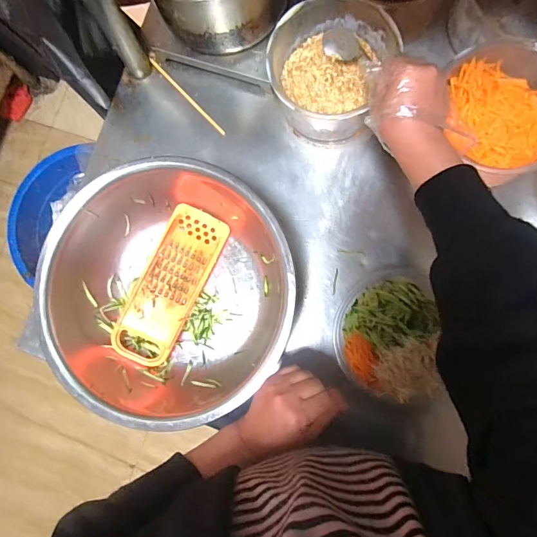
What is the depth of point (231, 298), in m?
0.47
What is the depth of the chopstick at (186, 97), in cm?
63.1
